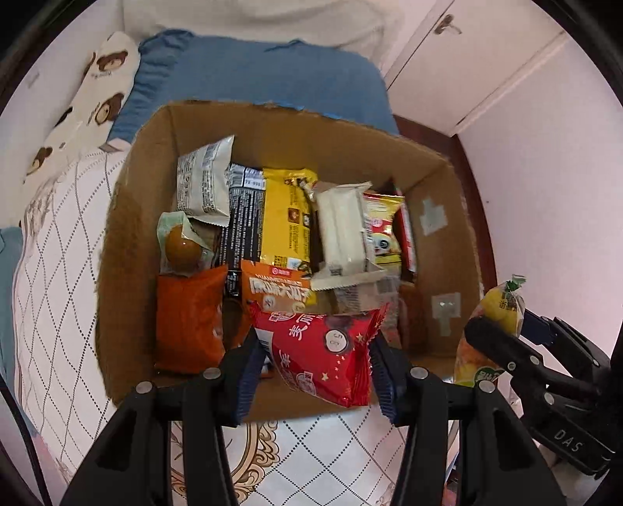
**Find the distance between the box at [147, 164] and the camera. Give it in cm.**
The camera is 16.0 centimetres from the box at [147, 164].

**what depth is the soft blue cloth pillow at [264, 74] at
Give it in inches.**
Around 30.8 inches.

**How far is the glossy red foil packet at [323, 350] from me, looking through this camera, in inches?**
Estimated at 3.6 inches.

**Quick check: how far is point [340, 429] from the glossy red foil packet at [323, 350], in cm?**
Looks like 23.3 centimetres.

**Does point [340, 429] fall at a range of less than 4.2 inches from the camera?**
No.

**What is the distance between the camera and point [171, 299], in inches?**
Approximately 7.1 inches.

